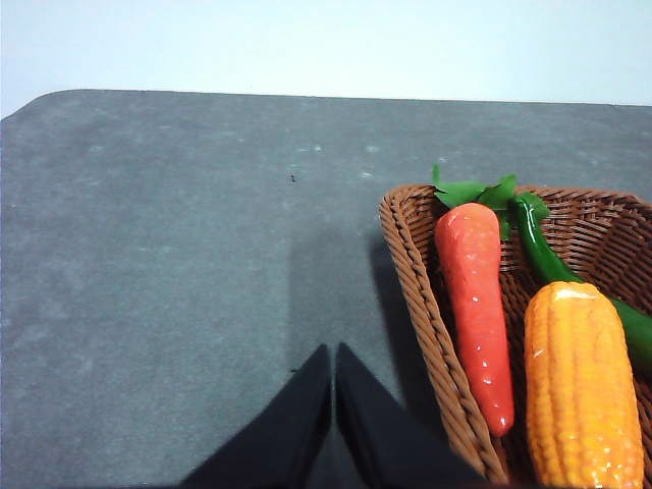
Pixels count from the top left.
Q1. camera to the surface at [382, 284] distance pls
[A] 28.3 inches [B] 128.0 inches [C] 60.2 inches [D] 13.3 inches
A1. [D] 13.3 inches

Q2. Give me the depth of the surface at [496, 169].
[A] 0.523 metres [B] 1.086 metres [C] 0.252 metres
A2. [A] 0.523 metres

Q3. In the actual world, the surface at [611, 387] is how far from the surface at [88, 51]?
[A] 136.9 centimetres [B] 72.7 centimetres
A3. [B] 72.7 centimetres

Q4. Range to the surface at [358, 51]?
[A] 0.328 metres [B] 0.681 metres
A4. [B] 0.681 metres

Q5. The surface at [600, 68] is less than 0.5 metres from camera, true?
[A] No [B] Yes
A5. [A] No

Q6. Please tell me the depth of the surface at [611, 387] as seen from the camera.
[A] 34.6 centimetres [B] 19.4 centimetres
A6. [B] 19.4 centimetres

